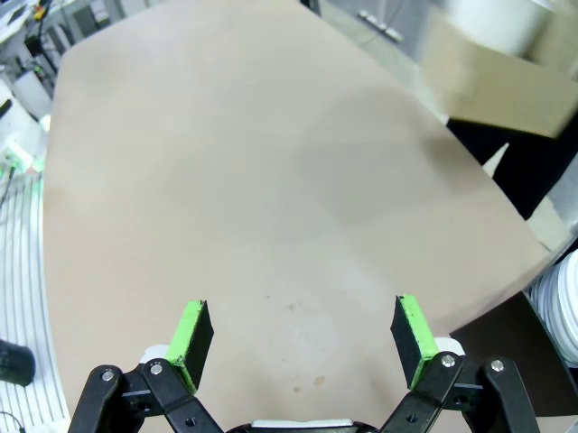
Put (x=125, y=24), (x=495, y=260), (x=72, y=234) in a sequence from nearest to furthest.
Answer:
(x=495, y=260)
(x=72, y=234)
(x=125, y=24)

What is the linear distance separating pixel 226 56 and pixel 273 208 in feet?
1.164

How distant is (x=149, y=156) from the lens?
44.5 centimetres

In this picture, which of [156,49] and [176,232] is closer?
[176,232]

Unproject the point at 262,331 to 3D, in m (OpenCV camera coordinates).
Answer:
(-0.026, 0.108, 0.317)

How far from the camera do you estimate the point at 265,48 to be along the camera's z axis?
55.7cm

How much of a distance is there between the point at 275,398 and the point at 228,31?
666 millimetres

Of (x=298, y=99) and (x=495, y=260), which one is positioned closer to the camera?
(x=495, y=260)

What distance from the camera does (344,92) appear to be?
18.76 inches

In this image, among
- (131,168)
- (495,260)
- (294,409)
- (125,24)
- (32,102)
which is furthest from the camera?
(32,102)

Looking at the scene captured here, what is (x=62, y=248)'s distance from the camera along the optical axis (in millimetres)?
384

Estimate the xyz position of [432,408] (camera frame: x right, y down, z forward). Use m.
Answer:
(0.037, 0.048, 0.070)

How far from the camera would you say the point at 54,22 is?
4.448 feet

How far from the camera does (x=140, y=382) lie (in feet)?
0.283

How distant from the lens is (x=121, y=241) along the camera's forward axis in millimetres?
381

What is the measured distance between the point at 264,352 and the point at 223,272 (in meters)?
0.097

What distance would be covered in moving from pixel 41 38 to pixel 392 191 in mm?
2317

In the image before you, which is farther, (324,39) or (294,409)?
(324,39)

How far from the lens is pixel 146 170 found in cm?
43.2

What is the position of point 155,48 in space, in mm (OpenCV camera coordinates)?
(-288, -380, 606)

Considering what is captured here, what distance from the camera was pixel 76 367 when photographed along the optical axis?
0.305 m

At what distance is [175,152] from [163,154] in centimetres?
2.0

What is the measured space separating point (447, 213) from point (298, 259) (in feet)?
0.611
